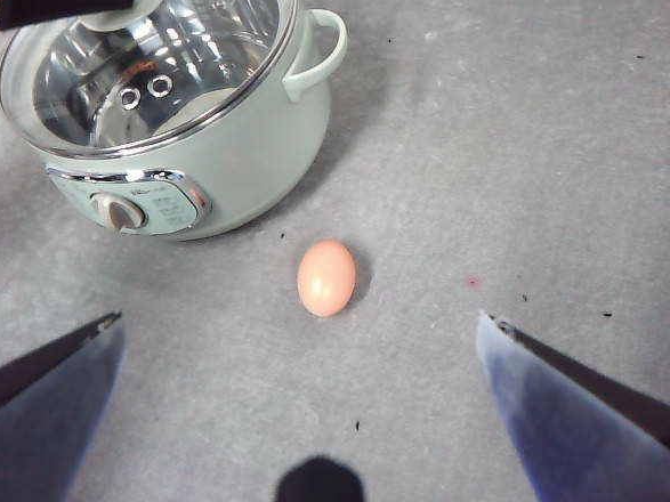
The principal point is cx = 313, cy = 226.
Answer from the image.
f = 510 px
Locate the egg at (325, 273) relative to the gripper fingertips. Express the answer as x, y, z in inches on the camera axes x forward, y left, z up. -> [9.4, -0.3, -0.3]
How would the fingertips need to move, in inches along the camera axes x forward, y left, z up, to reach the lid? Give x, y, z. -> [13.4, 7.1, 6.2]
